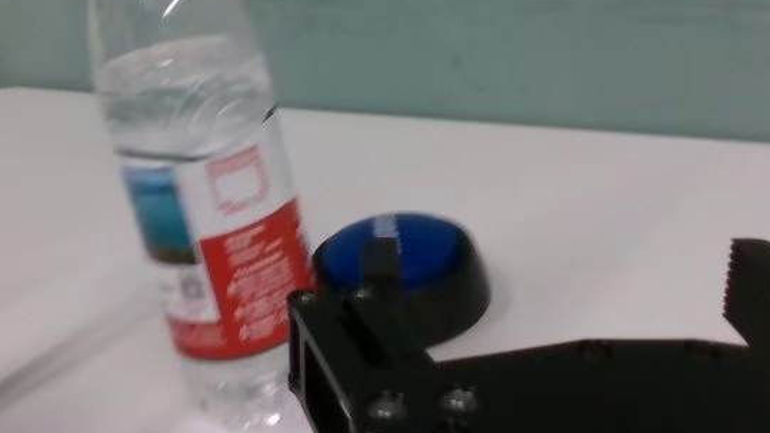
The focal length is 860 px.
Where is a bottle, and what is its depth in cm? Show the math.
Pixel: (192, 162)
Edges: (118, 158), (276, 120)
Size in the image = √((276 - 118)² + (158 - 120)²) = 163 px
Real size ≈ 6.0 cm
Distance = focal length × real size / size in the image = 860 × 6.0 / 163 = 31.7 cm
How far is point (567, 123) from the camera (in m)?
0.60
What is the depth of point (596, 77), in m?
0.57
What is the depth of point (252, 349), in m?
0.34
